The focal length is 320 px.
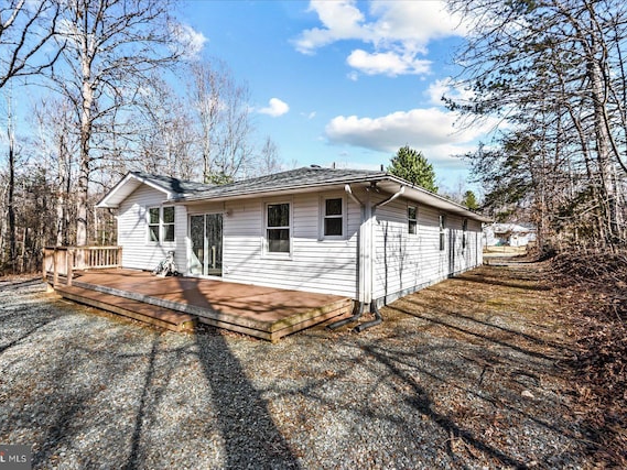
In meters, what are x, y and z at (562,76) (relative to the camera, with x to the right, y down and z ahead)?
(4.40, -2.81, 5.78)

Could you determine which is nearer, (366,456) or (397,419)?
(366,456)

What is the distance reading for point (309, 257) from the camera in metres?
6.86

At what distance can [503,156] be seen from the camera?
8.53 metres

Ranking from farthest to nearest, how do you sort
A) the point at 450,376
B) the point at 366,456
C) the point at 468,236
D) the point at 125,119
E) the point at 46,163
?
the point at 46,163
the point at 468,236
the point at 125,119
the point at 450,376
the point at 366,456

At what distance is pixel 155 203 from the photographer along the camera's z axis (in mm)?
10354

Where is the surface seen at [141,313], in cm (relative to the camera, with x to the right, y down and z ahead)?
(-301, 137, 556)

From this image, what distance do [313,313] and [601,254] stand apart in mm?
4781

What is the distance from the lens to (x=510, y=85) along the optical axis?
18.5 feet

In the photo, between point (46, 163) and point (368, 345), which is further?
point (46, 163)

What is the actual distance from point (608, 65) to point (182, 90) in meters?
20.0

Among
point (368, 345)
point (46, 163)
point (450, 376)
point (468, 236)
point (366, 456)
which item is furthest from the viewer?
point (46, 163)

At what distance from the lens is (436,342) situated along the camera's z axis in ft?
15.5

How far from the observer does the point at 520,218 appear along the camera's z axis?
41.5 ft

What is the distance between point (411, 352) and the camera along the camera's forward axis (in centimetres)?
431

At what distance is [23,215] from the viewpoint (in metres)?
15.2

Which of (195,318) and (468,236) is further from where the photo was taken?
(468,236)

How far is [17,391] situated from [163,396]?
155 cm

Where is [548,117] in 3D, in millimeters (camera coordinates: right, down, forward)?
(4712, -2368, 6552)

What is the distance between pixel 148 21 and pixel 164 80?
198cm

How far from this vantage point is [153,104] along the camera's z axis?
11.9 m

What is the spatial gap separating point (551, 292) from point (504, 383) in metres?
7.08

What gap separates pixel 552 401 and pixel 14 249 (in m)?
18.4
